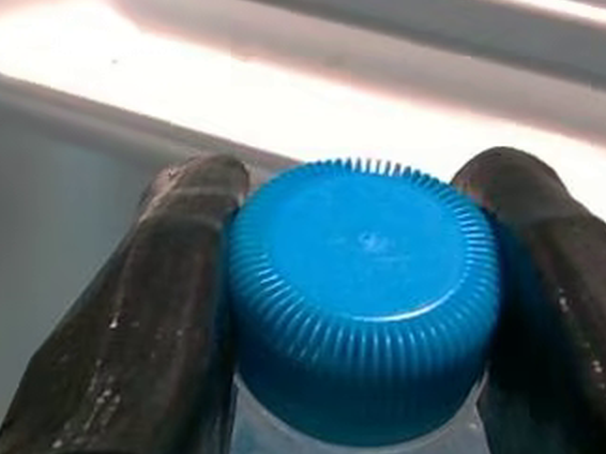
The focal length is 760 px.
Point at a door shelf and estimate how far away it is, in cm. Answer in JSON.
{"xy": [443, 6], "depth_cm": 15.2}
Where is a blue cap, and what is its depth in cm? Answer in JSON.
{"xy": [361, 293], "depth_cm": 7.2}
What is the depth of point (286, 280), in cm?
7.3
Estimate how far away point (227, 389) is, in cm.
6.9
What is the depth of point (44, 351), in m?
0.062
